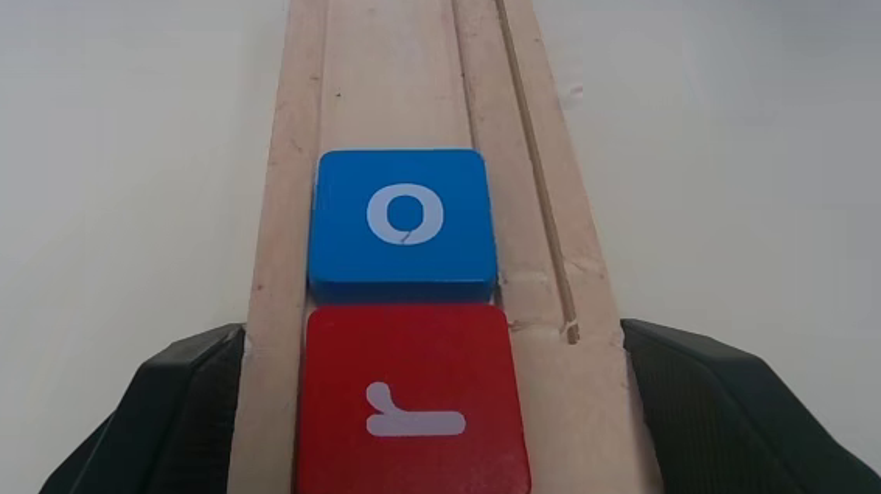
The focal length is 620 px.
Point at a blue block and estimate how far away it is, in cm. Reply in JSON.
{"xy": [403, 230], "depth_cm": 10.2}
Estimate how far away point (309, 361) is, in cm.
9.0
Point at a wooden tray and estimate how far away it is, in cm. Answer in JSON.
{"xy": [412, 50], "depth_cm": 14.1}
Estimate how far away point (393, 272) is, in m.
0.096
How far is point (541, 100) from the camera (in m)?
0.129
